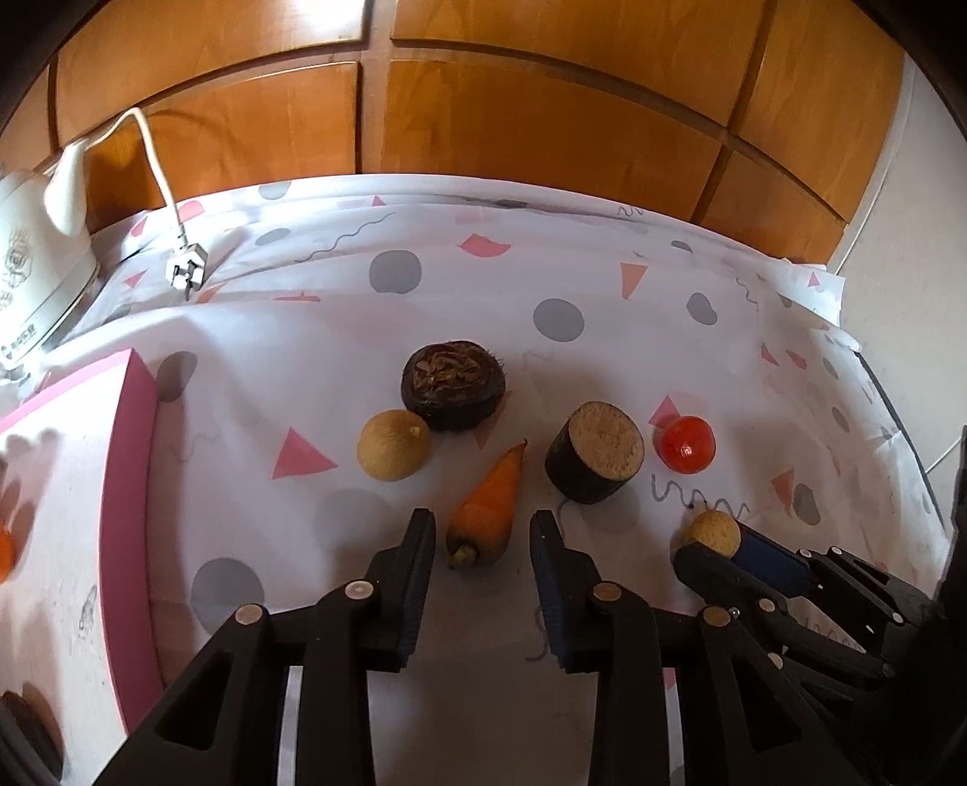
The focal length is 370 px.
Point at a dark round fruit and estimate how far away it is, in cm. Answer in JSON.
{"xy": [454, 383], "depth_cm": 14.6}
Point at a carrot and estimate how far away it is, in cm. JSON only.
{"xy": [478, 533], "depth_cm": 11.4}
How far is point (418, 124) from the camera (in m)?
0.247
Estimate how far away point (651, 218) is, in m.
0.326
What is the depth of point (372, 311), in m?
0.186
